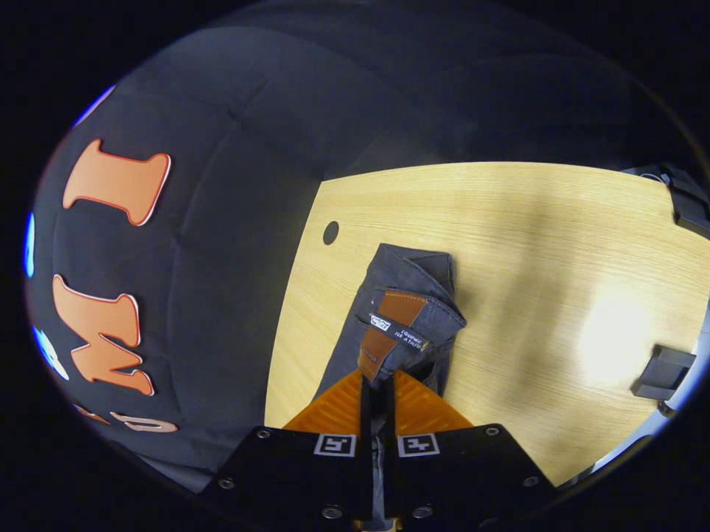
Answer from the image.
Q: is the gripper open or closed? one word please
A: closed
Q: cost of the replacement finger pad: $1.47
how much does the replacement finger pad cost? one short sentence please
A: the replacement finger pad costs $1.47.
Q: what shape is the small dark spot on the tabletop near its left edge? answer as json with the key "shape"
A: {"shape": "round"}
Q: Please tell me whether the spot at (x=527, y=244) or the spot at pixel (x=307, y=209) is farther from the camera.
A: the spot at pixel (x=307, y=209)
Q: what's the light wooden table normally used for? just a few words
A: putting things on to work
